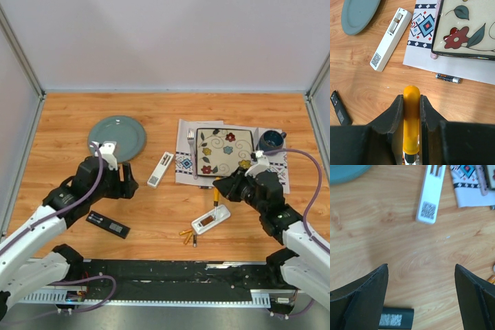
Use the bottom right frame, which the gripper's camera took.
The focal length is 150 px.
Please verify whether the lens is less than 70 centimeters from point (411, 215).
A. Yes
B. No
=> A. Yes
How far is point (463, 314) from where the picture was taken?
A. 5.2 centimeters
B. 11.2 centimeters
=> B. 11.2 centimeters
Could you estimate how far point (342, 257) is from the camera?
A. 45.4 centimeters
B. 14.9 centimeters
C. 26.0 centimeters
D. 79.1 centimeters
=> C. 26.0 centimeters
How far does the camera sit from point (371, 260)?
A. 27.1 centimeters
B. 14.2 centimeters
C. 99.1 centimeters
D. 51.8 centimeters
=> A. 27.1 centimeters
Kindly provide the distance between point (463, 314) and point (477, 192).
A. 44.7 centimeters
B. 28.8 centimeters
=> B. 28.8 centimeters
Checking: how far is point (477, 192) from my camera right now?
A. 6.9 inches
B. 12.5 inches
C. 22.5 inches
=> B. 12.5 inches
